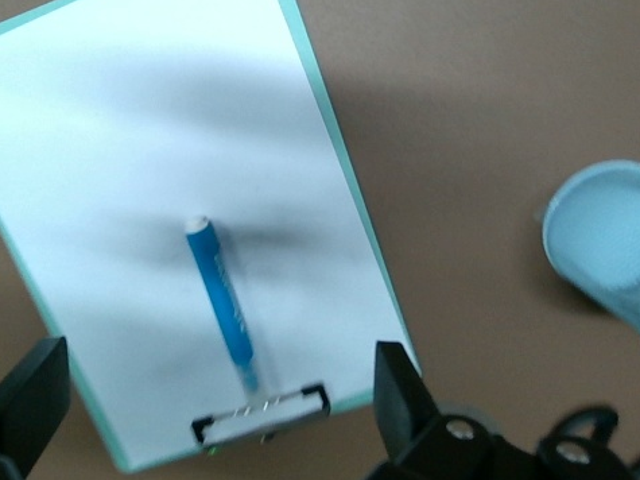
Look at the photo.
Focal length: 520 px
The remaining forward travel before the fingers are even with the clipboard near column 156, row 97 is 15.6 cm.
The remaining forward travel before the fingers are even with the pale blue cup near column 615, row 228 is 14.9 cm.
The remaining forward travel before the fingers are even with the blue marker near column 201, row 236 is 15.2 cm.
The off-center distance of the clipboard near column 156, row 97 from the gripper centerline is 4.9 cm left.
For the TCP to aim directly at the pale blue cup near column 615, row 228, the required in-plane correction is 22.7 cm right and 0.3 cm up.
Aligning the TCP with the blue marker near column 201, row 236 requires a shift to the left.
The TCP, moving up or down in the tool frame to center on the clipboard near column 156, row 97, needs to go 8.2 cm up.
